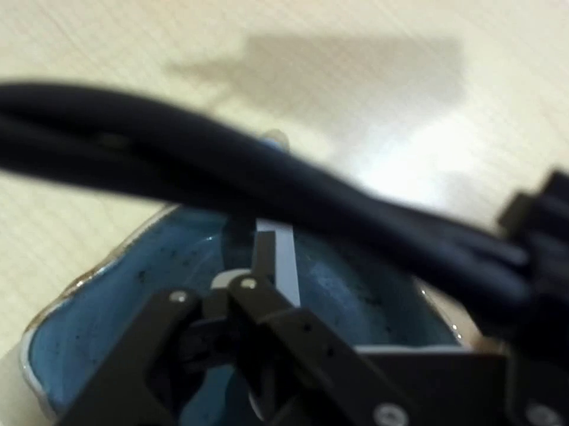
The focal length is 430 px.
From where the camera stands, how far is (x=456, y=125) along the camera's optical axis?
31.5cm

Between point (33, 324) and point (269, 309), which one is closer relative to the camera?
point (269, 309)

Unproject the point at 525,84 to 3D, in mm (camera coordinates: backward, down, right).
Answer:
(-336, -99, 186)

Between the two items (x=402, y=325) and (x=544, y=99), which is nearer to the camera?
(x=402, y=325)

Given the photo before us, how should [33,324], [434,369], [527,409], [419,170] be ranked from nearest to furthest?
[527,409]
[434,369]
[33,324]
[419,170]

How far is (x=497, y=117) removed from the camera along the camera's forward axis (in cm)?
32.4

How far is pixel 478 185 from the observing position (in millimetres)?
306

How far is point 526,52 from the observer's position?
0.34 meters

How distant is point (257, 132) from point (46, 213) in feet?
0.44

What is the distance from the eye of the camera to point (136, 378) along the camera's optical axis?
0.09 meters

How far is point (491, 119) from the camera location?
0.32m

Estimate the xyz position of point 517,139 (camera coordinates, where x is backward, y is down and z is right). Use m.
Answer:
(-0.322, -0.054, 0.173)

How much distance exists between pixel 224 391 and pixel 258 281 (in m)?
0.14

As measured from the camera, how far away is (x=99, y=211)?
25.3 cm

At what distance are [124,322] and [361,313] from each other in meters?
0.13

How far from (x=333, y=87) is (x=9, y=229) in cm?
22.0

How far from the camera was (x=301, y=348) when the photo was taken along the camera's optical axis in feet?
0.29

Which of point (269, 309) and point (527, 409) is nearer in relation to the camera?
point (527, 409)

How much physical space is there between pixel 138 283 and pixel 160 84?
0.13 metres

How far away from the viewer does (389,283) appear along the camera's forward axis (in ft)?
0.82

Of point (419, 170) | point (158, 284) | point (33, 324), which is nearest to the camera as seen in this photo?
point (33, 324)

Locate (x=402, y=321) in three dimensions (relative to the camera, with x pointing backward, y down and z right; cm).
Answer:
(-24.7, 6.2, 6.7)

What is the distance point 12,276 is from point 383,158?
0.771 feet
